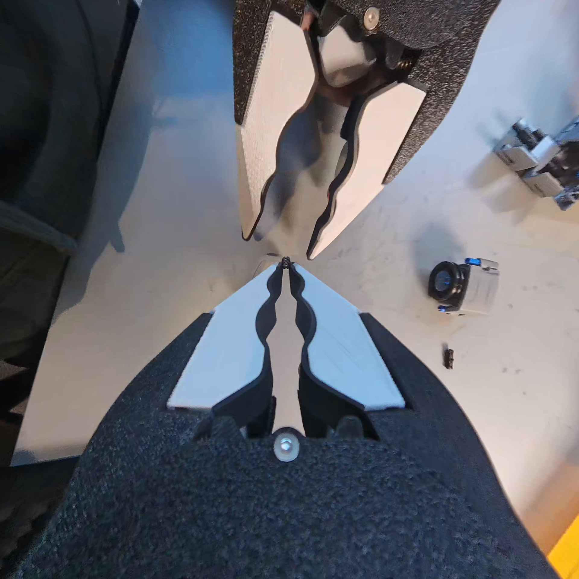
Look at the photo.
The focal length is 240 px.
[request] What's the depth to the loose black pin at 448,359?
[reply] ~198 mm
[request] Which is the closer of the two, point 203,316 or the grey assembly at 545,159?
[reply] Point 203,316
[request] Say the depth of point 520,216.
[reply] ~206 mm
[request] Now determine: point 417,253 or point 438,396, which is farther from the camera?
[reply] Point 417,253
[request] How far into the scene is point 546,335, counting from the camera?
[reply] ~209 mm
